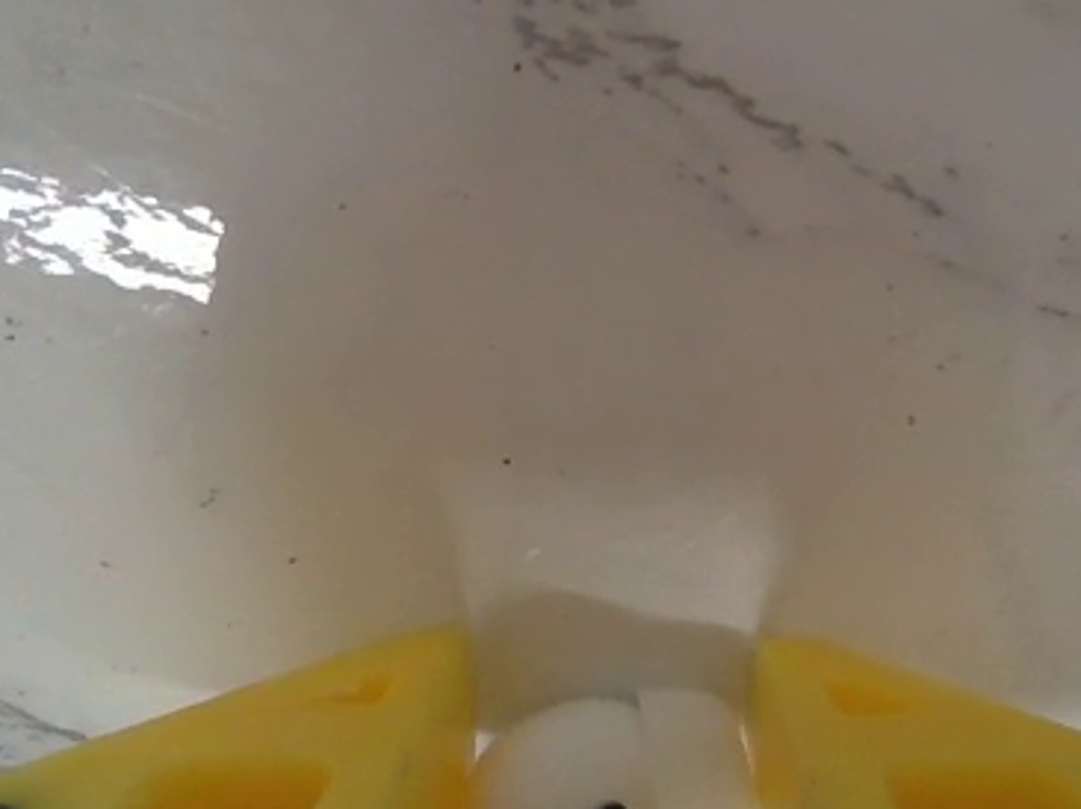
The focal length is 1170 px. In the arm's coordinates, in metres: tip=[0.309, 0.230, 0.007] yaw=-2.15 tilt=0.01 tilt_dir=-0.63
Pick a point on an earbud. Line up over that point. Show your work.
Earbud: pixel (595, 795)
Going straight down, the gripper lands at: (610, 684)
Gap right in the picture ≈ -0.001 m
Gap up in the picture ≈ -0.001 m
Picture right, in the arm's axes = (cos(yaw), sin(yaw)) = (cos(-2.15), sin(-2.15)) = (-0.547, -0.837)
Picture up, in the arm's axes = (-sin(yaw), cos(yaw)) = (0.837, -0.547)
Move = gap right · picture right + gap up · picture up = -0.001 · (-0.547, -0.837) + (-0.001) · (0.837, -0.547) = (0.000, 0.001) m
Goal = tip + move = (0.309, 0.230) + (0.000, 0.001) = (0.309, 0.231) m
Distance to move = √(0.000² + 0.001²) = 0.001 m
Already lined up (within 0.02 m)? 0.001 < 0.02, so yes
